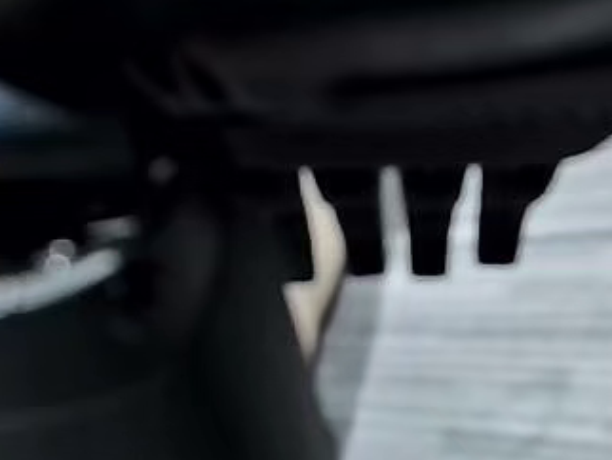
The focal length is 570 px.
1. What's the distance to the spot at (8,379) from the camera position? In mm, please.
70 mm
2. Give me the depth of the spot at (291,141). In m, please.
0.070 m
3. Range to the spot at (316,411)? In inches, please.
3.7 in
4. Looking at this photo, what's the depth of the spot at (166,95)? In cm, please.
6.3 cm
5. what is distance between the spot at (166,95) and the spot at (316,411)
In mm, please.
56 mm
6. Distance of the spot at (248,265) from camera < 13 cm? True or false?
true
